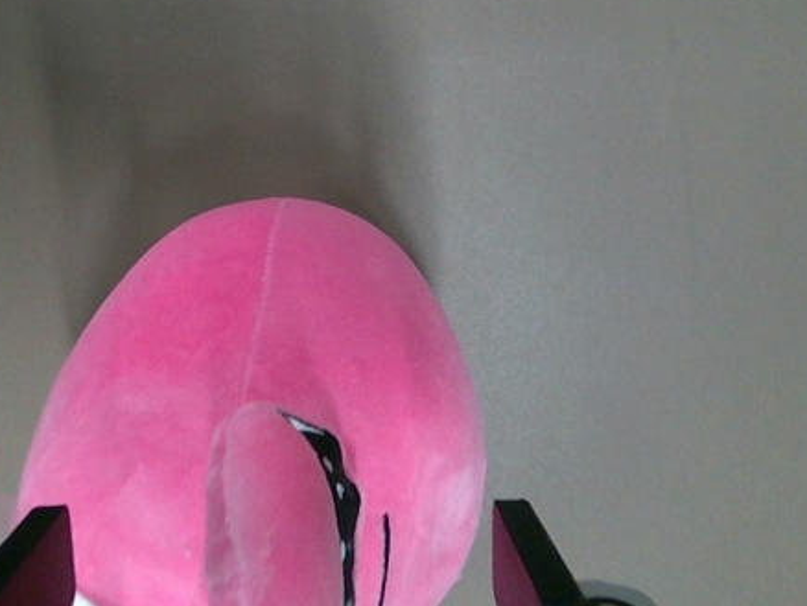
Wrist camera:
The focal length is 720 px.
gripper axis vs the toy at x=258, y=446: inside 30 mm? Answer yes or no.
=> yes
